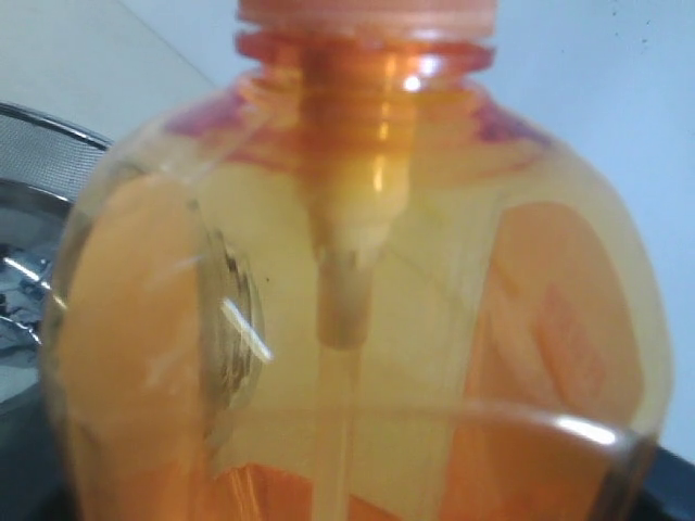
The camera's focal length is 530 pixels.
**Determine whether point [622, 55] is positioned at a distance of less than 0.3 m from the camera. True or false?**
False.

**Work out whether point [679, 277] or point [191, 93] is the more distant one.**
Point [191, 93] is more distant.

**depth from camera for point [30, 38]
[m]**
About 0.511 m from the camera.

